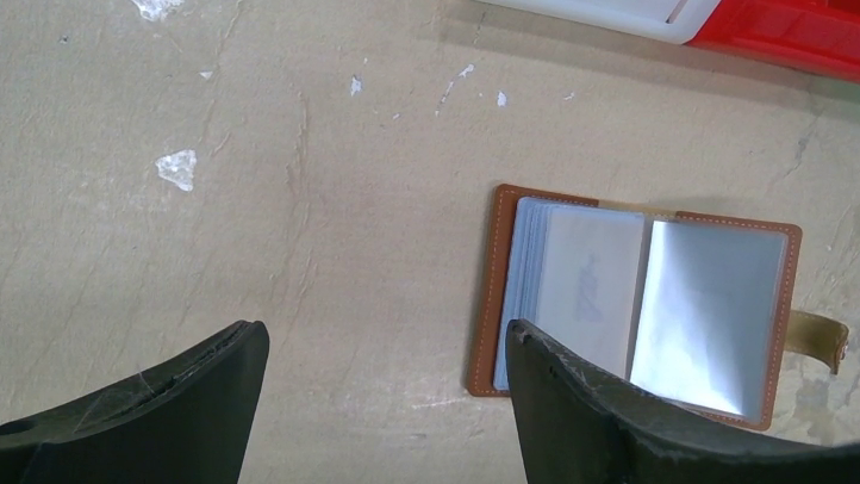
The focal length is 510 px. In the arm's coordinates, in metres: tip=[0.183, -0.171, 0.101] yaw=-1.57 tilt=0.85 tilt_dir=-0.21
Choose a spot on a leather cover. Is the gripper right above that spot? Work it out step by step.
Leather cover: at (811, 335)
Where the gripper would land: (345, 297)
Error right in the picture ≈ 0.226 m
Error up in the picture ≈ -0.019 m
Picture right, in the arm's axes = (cos(yaw), sin(yaw)) = (cos(-1.57), sin(-1.57)) = (0.001, -1.000)
Picture up, in the arm's axes = (-sin(yaw), cos(yaw)) = (1.000, 0.001)
Move = error right · picture right + error up · picture up = 0.226 · (0.001, -1.000) + (-0.019) · (1.000, 0.001) = (-0.019, -0.226) m
Goal = tip + move = (0.183, -0.171) + (-0.019, -0.226) = (0.164, -0.397) m
Length of the move = √((-0.019)² + (-0.226)²) = 0.227 m
Lined up (within 0.02 m)? 0.227 ≥ 0.02, so no
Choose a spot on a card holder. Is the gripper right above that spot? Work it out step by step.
Card holder: at (691, 324)
Where the gripper would land: (345, 297)
Error right in the picture ≈ 0.167 m
Error up in the picture ≈ -0.014 m
Picture right, in the arm's axes = (cos(yaw), sin(yaw)) = (cos(-1.57), sin(-1.57)) = (0.001, -1.000)
Picture up, in the arm's axes = (-sin(yaw), cos(yaw)) = (1.000, 0.001)
Move = error right · picture right + error up · picture up = 0.167 · (0.001, -1.000) + (-0.014) · (1.000, 0.001) = (-0.014, -0.167) m
Goal = tip + move = (0.183, -0.171) + (-0.014, -0.167) = (0.169, -0.338) m
Length of the move = √((-0.014)² + (-0.167)²) = 0.168 m
Lined up (within 0.02 m)? 0.168 ≥ 0.02, so no
